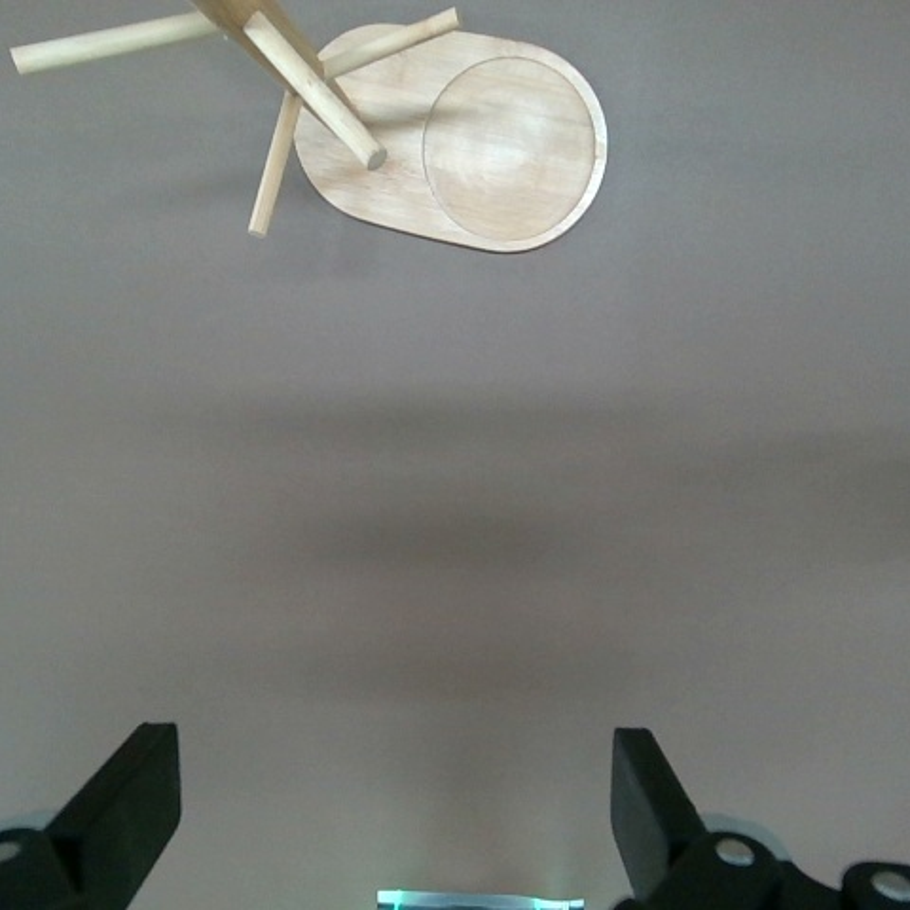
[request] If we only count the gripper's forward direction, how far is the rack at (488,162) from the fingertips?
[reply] 14.4 inches
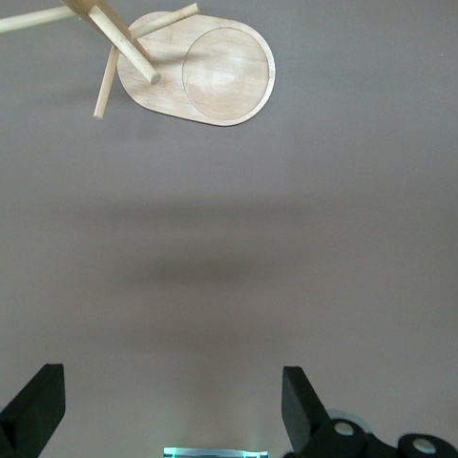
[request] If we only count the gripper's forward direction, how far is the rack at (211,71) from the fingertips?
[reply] 14.4 inches
